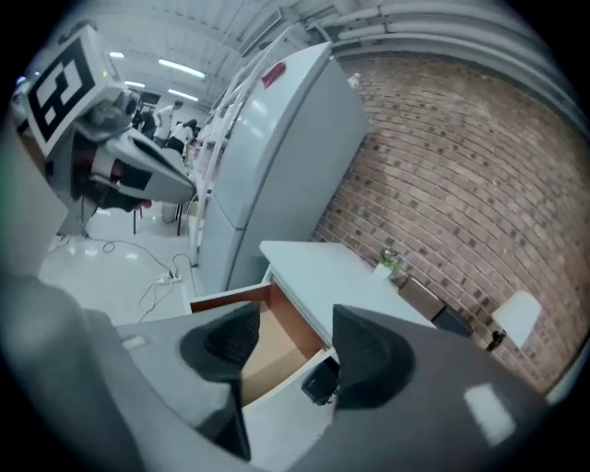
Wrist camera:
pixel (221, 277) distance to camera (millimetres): 647
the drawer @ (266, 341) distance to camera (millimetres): 402
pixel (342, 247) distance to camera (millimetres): 789
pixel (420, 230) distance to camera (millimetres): 570
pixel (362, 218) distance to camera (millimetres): 788
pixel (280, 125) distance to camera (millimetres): 408
